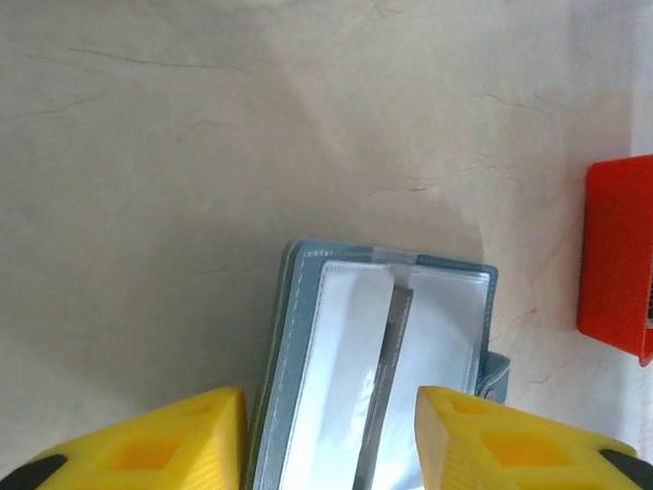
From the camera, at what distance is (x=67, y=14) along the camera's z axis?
9.5 cm

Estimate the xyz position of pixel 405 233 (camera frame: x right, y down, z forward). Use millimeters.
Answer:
(32, -5, 170)

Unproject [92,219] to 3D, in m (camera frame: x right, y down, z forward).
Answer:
(-0.057, -0.006, 0.102)

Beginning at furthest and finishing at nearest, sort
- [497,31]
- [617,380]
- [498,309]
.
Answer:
1. [617,380]
2. [498,309]
3. [497,31]

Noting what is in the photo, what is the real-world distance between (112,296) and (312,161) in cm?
7.2

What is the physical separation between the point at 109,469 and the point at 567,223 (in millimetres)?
271

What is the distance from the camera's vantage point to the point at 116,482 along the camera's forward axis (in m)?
0.057

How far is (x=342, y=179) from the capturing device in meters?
0.148

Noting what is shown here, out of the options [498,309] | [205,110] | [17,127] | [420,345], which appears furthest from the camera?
[498,309]

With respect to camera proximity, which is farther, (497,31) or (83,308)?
(497,31)

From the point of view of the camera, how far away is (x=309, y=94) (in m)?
0.136

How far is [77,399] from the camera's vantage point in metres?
0.104

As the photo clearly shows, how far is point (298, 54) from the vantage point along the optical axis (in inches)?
5.19

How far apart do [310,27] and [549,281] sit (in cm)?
20.4

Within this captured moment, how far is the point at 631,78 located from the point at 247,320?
1.061 feet

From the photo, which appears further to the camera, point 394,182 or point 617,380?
point 617,380

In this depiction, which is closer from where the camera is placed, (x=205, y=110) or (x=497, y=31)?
(x=205, y=110)

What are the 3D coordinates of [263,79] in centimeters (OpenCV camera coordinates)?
(-1.9, -4.9, 12.5)

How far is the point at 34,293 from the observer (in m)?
0.096

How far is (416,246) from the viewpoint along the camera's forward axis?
0.175 meters

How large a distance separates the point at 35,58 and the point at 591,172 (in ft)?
0.946

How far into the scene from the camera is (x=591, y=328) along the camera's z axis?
0.896 ft
